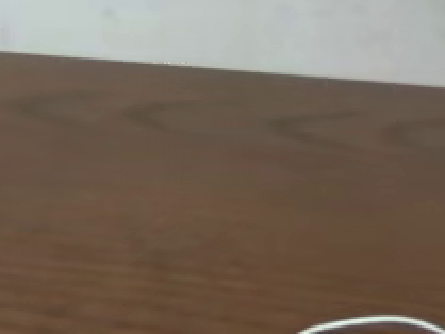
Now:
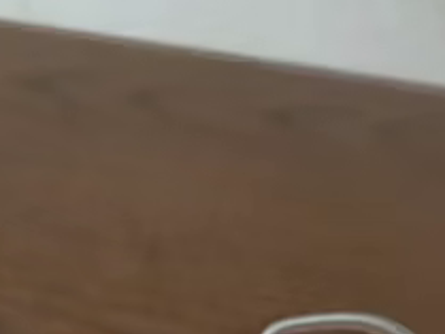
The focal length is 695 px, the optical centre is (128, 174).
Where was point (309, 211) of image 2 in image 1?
[325, 216]
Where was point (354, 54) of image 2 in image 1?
[354, 60]
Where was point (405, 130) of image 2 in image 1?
[416, 132]
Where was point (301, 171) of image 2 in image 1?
[311, 177]
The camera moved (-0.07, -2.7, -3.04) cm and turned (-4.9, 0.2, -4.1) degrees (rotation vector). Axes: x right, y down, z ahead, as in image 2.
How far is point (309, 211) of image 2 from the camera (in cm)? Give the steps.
Same point in image 1: (325, 216)
Lens distortion: small
Without the rotation = (325, 216) rotated by (4.9, -0.2, 4.1) degrees = (321, 170)
Parallax in y = 170 - 211 = -41 px
Pixels from centre = 170 - 174 = -4 px
Depth = (focal length * move down - pixels from centre * move ahead) / parallax = (695 * (-2.7) - (-4) * (-3.04)) / (-41) = (-1876.5 - 12.16) / (-41) = -1888.66 / (-41) = 46.1 cm
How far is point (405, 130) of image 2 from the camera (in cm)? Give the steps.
Same point in image 1: (416, 132)
Lens distortion: small
Without the rotation = (416, 132) rotated by (4.9, -0.2, 4.1) degrees = (420, 93)
Parallax in y = 93 - 130 = -37 px
Pixels from centre = 93 - 174 = -81 px
Depth = (focal length * move down - pixels from centre * move ahead) / parallax = (695 * (-2.7) - (-81) * (-3.04)) / (-37) = (-1876.5 - 246.24) / (-37) = -2122.74 / (-37) = 57.4 cm
